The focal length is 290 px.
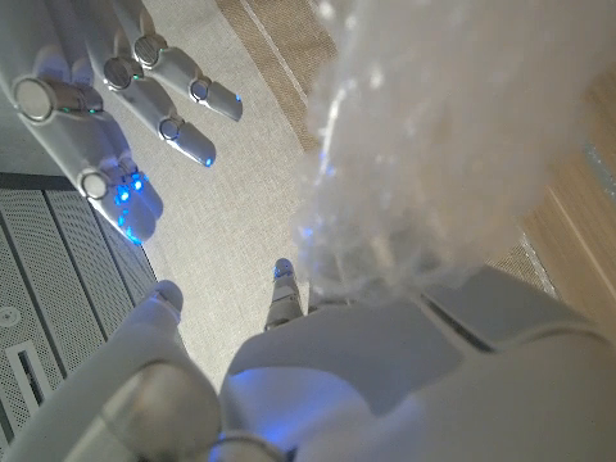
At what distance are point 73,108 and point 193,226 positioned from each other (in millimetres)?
674

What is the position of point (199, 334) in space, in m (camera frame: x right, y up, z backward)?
(-0.299, -0.260, -0.759)

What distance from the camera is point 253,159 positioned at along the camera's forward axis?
2.205 ft

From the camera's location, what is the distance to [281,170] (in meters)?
0.65

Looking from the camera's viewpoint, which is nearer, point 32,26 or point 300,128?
point 32,26

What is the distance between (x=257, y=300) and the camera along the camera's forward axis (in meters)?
0.69

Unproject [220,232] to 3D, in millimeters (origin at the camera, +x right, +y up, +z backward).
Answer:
(-227, -5, -717)

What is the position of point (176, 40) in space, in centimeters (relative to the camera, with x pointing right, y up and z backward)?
(-34.4, 45.4, -73.4)

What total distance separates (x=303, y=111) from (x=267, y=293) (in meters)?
0.39

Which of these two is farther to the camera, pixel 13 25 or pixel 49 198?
pixel 49 198

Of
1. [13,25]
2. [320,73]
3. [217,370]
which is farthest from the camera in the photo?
[217,370]

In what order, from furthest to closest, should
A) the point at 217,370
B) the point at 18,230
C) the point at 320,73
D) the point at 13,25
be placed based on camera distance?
1. the point at 18,230
2. the point at 217,370
3. the point at 320,73
4. the point at 13,25

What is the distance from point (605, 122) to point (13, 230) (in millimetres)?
1782

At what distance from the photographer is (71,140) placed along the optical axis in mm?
105

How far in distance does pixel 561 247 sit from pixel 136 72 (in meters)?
0.49

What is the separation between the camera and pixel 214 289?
73.2 centimetres

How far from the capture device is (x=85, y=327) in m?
1.27

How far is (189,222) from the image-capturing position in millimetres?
752

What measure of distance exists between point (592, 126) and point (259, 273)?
0.59 m

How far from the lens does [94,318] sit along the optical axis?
1.32 m

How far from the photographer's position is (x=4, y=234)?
3.733ft

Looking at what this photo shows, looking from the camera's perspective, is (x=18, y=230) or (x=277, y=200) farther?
(x=18, y=230)
